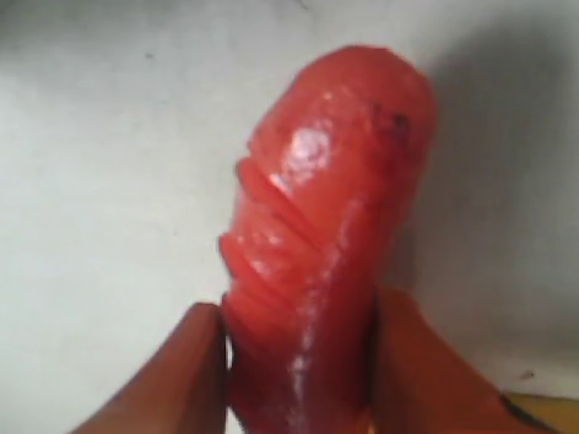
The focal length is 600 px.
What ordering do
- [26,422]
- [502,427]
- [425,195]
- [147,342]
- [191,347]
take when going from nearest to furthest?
[502,427], [191,347], [425,195], [147,342], [26,422]

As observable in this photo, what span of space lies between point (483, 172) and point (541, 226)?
0.015 m

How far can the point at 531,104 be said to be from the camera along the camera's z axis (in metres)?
0.105

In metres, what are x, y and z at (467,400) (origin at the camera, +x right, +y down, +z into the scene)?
(0.023, 0.024, 0.081)

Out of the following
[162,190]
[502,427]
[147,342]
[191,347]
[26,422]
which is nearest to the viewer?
[502,427]

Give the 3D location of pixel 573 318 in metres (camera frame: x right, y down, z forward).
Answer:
(0.057, 0.020, 0.124)

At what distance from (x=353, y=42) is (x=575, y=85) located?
0.039m

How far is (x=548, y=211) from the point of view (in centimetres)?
11.4

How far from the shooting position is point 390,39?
0.109 m

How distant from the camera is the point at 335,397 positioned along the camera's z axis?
3.23 inches

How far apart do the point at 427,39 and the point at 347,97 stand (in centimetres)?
3.1

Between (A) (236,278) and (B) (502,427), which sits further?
(A) (236,278)

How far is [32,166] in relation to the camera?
168 millimetres

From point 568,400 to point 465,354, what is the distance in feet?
0.072

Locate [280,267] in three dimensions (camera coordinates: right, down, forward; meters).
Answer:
(-0.001, 0.008, 0.094)

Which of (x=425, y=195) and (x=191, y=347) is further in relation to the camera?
(x=425, y=195)

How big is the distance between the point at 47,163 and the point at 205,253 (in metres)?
0.051

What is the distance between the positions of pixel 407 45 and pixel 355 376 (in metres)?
0.059

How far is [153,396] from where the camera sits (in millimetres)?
85

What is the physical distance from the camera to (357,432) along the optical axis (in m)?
0.074

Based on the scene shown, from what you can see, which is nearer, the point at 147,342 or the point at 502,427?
the point at 502,427

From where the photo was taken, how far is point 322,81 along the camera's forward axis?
0.087 m

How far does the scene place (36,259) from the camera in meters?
0.190
